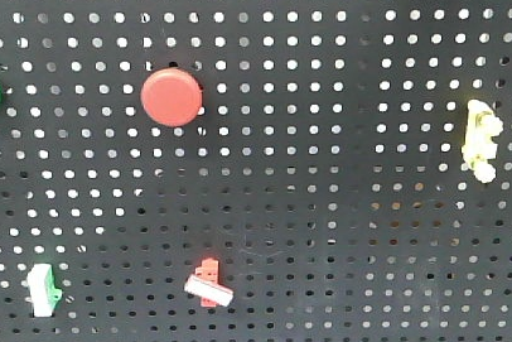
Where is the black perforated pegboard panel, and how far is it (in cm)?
(151, 158), 43.9 cm
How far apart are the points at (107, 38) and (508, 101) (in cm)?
27.5
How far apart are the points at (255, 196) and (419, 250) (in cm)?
13.4
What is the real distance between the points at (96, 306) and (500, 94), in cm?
34.5
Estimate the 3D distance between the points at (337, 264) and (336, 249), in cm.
1.3
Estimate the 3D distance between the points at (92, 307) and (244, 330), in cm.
12.3
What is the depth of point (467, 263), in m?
0.486
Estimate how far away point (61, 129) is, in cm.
42.7
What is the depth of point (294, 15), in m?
0.400
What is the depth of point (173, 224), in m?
0.464
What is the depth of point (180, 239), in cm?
47.0
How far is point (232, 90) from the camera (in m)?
0.420
